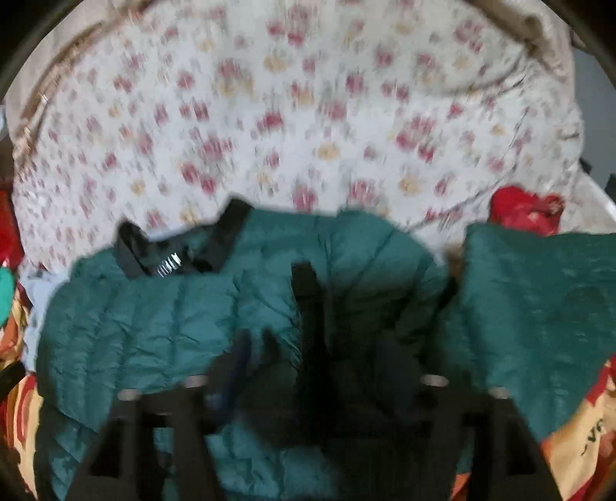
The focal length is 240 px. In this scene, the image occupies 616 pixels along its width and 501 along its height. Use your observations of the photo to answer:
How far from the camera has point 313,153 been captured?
244 mm

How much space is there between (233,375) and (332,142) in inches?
9.94

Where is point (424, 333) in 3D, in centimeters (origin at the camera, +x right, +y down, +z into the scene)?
(8.1, 4.3, 14.9)

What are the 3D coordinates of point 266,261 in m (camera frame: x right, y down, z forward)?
(-0.037, -0.010, 0.197)

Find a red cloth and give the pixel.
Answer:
(523, 210)

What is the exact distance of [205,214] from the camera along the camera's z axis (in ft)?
0.841

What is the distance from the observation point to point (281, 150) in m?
0.244

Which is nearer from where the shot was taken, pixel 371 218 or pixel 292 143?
pixel 371 218

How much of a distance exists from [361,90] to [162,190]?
28.3 centimetres

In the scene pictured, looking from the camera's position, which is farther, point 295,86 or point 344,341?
point 295,86

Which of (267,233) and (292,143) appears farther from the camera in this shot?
(292,143)

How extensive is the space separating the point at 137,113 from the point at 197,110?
0.347 feet

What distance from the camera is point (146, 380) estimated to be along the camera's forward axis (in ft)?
0.507

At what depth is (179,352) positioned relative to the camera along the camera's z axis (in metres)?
0.161

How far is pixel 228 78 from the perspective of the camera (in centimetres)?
20.4

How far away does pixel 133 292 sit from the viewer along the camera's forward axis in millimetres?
203

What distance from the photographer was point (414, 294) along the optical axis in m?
0.168

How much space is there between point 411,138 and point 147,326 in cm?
35.1
